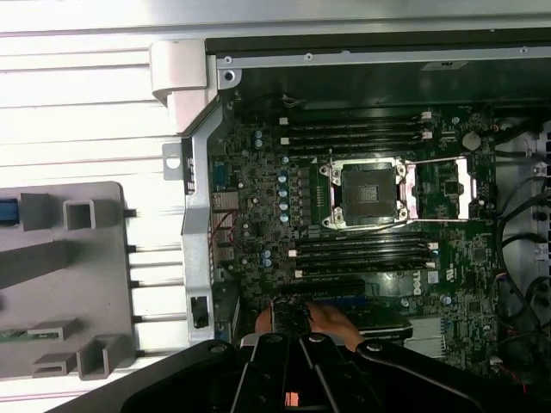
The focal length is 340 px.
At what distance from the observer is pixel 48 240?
14.34 inches

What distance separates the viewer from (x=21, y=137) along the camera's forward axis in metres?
0.37

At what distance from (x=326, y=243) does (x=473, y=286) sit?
0.556ft

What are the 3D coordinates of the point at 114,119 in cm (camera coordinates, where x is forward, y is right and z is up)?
(36.8, -17.5, 10.0)

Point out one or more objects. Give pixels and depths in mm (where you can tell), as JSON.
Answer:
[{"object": "gpu", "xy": [288, 311]}, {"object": "motherboard", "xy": [379, 258], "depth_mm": 361}]

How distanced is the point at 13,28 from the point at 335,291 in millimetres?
447

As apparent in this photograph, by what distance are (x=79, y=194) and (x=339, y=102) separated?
11.54 inches

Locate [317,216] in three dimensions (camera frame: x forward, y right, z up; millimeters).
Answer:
(360, 45, -6)

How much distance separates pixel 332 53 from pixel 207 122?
0.296 feet

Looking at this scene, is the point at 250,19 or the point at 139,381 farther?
the point at 250,19

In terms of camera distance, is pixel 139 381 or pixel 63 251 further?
pixel 63 251

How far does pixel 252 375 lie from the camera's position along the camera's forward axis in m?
0.09

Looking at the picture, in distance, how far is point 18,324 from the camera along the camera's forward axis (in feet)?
1.20

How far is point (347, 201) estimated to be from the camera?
0.36 metres

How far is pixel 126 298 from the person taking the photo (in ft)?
1.22

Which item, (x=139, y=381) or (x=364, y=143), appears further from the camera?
(x=364, y=143)

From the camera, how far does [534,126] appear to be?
1.219ft

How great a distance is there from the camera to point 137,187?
372mm
